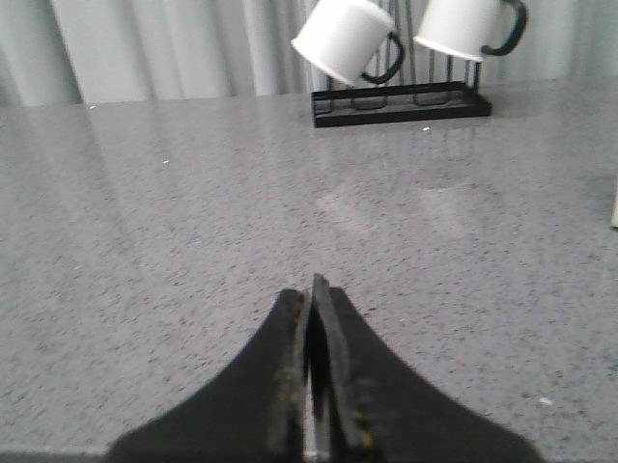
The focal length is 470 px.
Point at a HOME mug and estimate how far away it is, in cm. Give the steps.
Position in the image: (458, 28)
Endpoints: (419, 30), (522, 30)
Size in the image = 522 - 419 = 103 px
Real size: about 10.9 cm
Depth = focal length * real size / size in the image = 470 * 10.9 / 103 = 49.7 cm
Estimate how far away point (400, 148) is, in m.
0.526
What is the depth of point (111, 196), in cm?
46.5
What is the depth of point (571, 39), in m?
0.732
